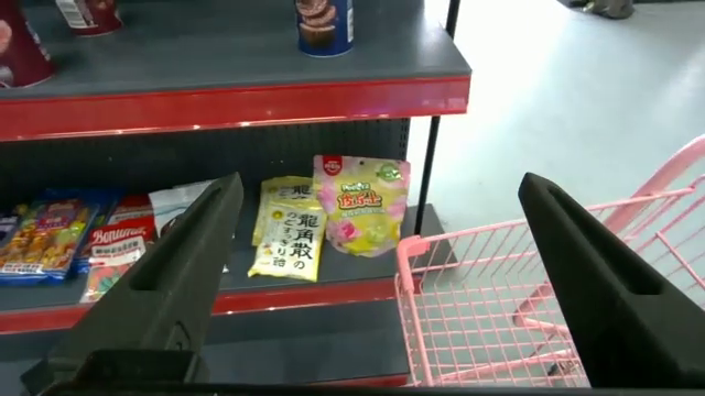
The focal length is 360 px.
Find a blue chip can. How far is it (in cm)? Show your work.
Position in the image: (334, 37)
Opposite edges: (297, 28), (353, 28)
Apparent size = 353 - 297 = 56 px
Actual size: about 6.1 cm
Distance from the camera = focal length * actual size / apparent size = 360 * 6.1 / 56 = 39.2 cm
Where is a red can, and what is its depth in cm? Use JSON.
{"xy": [91, 17], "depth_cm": 45.3}
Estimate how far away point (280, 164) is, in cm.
84.9
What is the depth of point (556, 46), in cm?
265.3
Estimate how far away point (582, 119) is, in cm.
205.9
